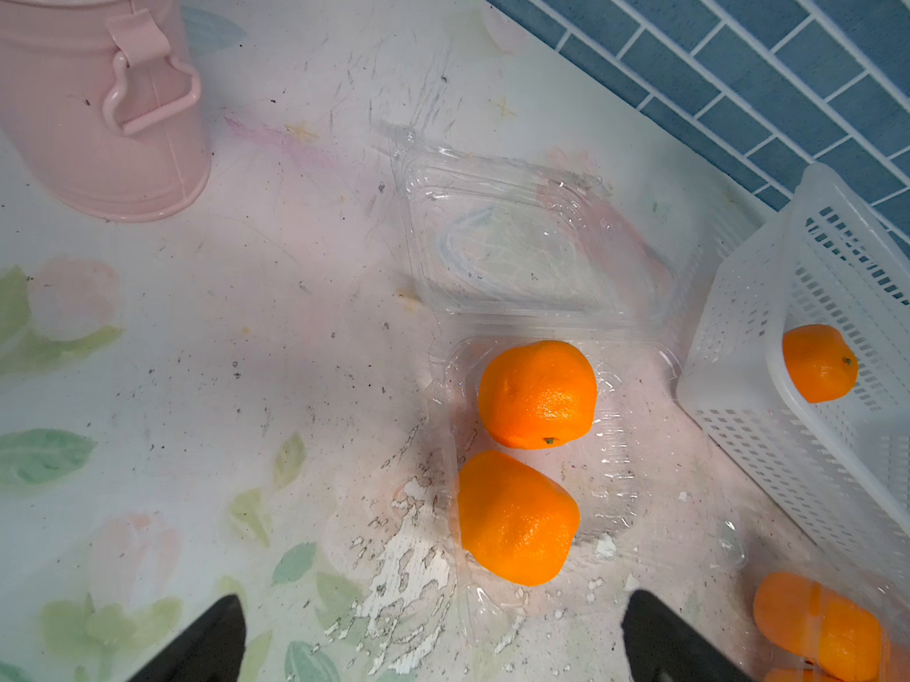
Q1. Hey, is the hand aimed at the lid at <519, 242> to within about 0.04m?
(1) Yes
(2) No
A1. 2

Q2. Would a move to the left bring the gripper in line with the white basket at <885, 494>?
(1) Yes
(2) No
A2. 2

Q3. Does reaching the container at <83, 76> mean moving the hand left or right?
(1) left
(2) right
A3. 1

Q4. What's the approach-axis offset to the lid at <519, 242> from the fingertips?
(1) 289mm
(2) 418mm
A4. 1

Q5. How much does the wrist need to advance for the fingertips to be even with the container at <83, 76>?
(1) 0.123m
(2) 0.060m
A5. 1

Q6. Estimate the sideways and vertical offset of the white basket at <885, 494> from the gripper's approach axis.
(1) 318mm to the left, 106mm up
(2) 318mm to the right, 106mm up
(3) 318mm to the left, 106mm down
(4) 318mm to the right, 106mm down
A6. 4

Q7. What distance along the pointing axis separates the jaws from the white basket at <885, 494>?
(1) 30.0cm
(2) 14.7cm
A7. 2

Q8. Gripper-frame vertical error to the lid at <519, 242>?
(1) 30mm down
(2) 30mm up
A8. 2

